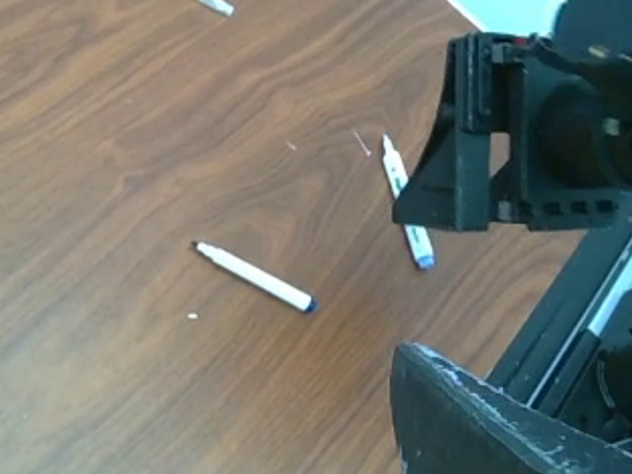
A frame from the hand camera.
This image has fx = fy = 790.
Query: Does the camera see pixel <435, 65> from a shorter distance than pixel <616, 128>?
Result: No.
Query: Distance of pixel <420, 325> from the lens?
Result: Somewhere near 542mm.
Query: At what distance from the camera does pixel <93, 321> appear?
Result: It's roughly 434mm from the lens.
Query: Compared with pixel <358, 323>, is pixel <378, 124> farther from the camera?
Result: Yes.
Query: What is the Euclidean distance between pixel <358, 323> and pixel <435, 65>?
Result: About 280mm, straight-line.
